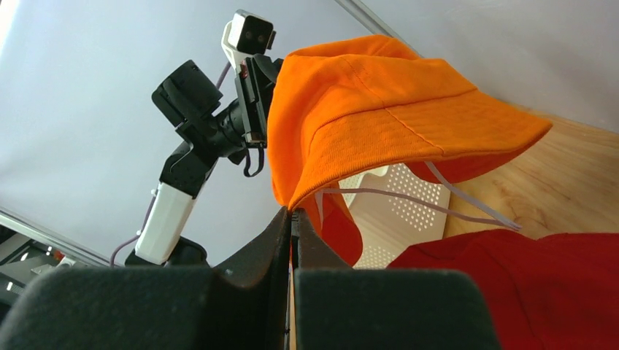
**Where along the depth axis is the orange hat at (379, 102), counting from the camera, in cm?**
approx. 17.1 cm

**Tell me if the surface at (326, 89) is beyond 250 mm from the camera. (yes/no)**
no

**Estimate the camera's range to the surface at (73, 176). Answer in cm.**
approx. 87.5 cm

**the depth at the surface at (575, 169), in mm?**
approx. 402 mm

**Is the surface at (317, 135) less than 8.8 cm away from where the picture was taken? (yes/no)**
no

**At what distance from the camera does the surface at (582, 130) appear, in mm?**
approx. 424 mm

